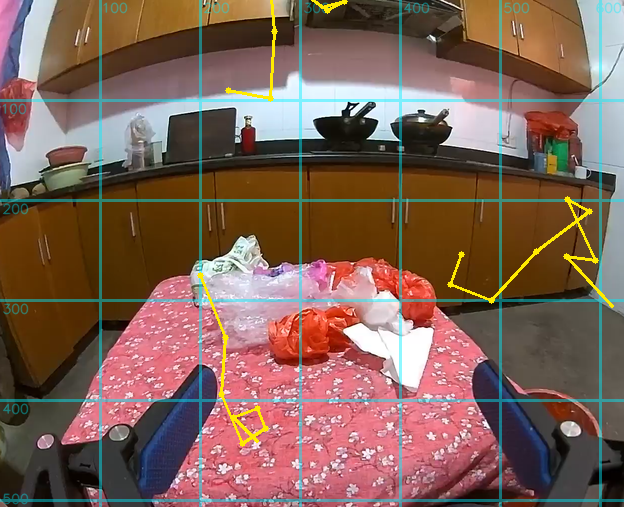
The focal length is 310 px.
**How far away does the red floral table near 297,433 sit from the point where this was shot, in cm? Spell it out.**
twenty-six centimetres

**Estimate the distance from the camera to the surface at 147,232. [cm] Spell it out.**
one hundred twenty-two centimetres

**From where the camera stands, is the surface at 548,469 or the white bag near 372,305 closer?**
the surface at 548,469

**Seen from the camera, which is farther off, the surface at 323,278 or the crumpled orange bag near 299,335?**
the surface at 323,278

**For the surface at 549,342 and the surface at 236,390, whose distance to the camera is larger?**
the surface at 549,342

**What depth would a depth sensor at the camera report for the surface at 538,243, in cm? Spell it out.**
one hundred thirty-three centimetres

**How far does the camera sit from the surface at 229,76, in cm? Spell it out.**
one hundred fifty-six centimetres

